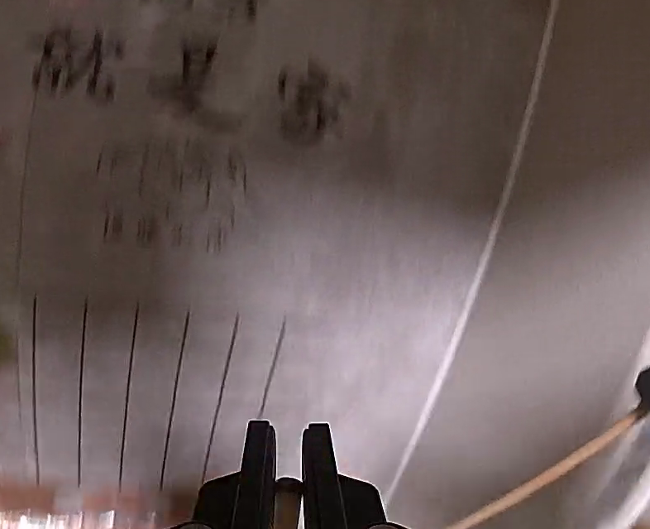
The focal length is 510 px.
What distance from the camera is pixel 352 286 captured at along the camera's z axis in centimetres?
43.3

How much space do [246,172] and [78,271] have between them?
14.4 cm

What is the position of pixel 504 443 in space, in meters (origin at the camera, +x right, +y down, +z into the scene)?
(0.162, 0.155, 0.414)

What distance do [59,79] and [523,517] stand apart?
49.1cm

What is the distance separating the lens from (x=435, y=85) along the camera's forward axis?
39.2 centimetres

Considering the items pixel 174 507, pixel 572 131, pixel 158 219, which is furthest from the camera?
pixel 174 507

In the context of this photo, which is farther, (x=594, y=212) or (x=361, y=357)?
(x=361, y=357)

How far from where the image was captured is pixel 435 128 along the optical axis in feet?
1.334

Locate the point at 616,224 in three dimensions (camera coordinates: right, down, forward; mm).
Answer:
(220, -33, 340)

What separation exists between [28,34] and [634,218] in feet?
1.444

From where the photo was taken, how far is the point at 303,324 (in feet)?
1.411

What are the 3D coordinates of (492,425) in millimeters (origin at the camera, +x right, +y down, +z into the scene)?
(155, 144, 433)

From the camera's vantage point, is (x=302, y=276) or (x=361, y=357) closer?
(x=302, y=276)

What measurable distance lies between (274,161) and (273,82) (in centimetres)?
5.8

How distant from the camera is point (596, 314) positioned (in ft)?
1.141

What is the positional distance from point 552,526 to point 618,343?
165 mm

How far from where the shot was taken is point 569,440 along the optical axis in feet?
1.144

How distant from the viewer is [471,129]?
0.419m

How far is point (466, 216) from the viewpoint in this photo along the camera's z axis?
449 mm

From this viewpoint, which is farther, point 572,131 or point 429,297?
point 429,297

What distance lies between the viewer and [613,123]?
1.137 feet

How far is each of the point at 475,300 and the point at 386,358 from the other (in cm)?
10.4

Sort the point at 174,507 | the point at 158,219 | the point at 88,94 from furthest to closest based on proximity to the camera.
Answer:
the point at 174,507 → the point at 158,219 → the point at 88,94
